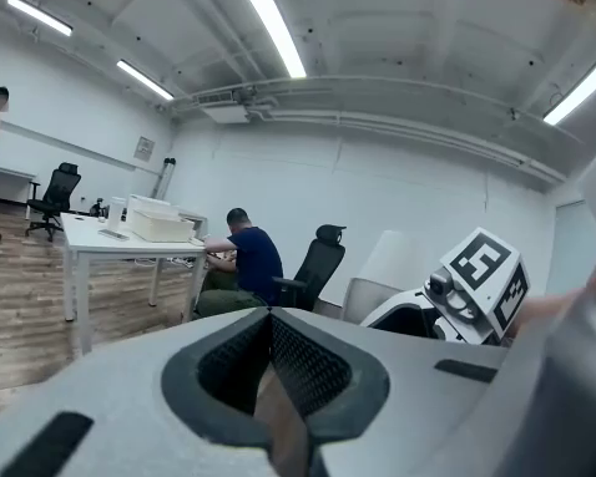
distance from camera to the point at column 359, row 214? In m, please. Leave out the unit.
2.79
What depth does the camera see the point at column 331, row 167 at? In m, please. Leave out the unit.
2.93
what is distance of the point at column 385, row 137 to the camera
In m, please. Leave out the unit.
2.72
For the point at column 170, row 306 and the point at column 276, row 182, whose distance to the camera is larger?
point at column 276, row 182
